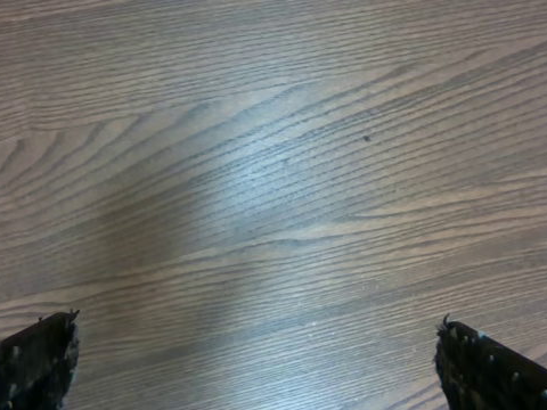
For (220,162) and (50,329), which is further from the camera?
(220,162)

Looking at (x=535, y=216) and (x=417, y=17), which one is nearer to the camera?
(x=417, y=17)

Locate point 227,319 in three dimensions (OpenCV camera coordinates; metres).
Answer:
(-0.039, 0.096, 0.310)

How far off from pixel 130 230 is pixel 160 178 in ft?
0.16

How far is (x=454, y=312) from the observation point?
34.4 centimetres

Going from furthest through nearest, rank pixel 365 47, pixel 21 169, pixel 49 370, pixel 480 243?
pixel 480 243 > pixel 365 47 > pixel 21 169 > pixel 49 370

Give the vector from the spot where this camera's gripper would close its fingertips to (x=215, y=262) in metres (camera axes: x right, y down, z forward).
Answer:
(-0.044, 0.014, 0.213)

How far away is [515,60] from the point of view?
347 millimetres

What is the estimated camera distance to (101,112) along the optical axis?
0.29 m

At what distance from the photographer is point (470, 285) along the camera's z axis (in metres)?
0.34

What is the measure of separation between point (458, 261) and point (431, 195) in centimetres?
6.7

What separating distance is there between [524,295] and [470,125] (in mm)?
169

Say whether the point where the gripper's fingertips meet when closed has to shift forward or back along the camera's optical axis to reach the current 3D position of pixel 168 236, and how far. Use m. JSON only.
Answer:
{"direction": "forward", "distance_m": 0.206}

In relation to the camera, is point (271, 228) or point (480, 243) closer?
point (271, 228)

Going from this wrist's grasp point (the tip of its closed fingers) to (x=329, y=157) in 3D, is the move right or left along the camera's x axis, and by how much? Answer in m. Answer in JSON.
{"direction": "right", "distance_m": 0.052}

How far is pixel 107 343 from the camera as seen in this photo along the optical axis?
0.29 meters

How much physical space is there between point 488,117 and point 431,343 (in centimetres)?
21.3

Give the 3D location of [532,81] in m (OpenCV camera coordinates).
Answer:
(0.242, -0.116, 0.350)

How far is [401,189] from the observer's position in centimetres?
33.2

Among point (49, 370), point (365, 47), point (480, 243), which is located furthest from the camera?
point (480, 243)

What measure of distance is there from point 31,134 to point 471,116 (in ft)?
1.23

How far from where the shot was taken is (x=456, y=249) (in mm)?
342

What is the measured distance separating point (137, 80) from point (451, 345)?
11.36 inches

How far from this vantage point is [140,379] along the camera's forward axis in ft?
0.98

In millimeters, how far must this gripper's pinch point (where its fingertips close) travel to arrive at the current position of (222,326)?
229

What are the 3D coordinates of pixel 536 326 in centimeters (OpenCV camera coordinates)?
(25.0, 11.6, 35.8)

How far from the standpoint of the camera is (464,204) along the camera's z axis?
342 mm
